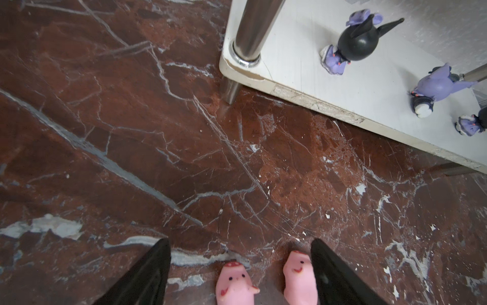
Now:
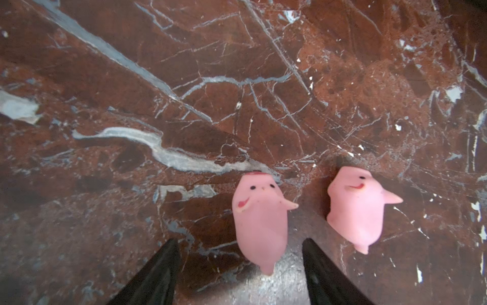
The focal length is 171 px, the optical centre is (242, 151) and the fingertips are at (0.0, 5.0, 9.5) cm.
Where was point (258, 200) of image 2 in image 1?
[234, 289]
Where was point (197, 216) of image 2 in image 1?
[189, 302]
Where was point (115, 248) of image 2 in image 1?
out of view
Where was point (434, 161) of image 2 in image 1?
[354, 238]
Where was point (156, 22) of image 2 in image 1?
[169, 159]
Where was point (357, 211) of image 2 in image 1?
[299, 289]
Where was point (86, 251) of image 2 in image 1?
out of view
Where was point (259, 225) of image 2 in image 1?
out of view
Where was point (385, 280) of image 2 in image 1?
out of view
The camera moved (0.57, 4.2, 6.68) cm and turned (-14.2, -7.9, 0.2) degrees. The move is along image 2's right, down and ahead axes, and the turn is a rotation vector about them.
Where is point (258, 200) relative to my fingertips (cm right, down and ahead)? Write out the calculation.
Match in image 1: (234, 289)
Lens distortion: small, but non-square pixels can throw off triangulation
Estimated depth ≈ 8.8 cm
Right of the camera = (x − centre x) × depth / focal length = (258 − 242) × 8.8 / 171 = 0.8 cm
Down from the camera = (y − centre y) × depth / focal length = (200 − 151) × 8.8 / 171 = 2.5 cm
Offset = (right, down, depth) − fingertips = (0.8, 2.5, 8.8) − (0.0, 5.0, 9.5) = (0.8, -2.5, -0.7) cm
Between the fingers? no
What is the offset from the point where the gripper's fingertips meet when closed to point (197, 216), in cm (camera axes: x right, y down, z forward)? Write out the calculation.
Match in image 1: (189, 302)
Lens distortion: small
With the camera's turn undone = (189, 302) rotated by (14.2, 7.9, -0.2) degrees = (220, 236)
Parallax in x = 220 − 197 = 23 px
Pixels from centre = 220 − 242 = -22 px
Depth = (focal length × move right − pixels from centre × move ahead) / parallax = (171 × 0.57 − (-22) × 6.68) / 23 = (97.47 − (-146.96)) / 23 = 244.43 / 23 = 10.6 cm
Right of the camera ≈ -2.8 cm
Down from the camera ≈ 3.8 cm
Offset = (right, down, depth) − fingertips = (-2.8, 3.8, 10.6) − (0.0, 5.0, 9.5) = (-2.8, -1.2, 1.1) cm
Between the fingers? no
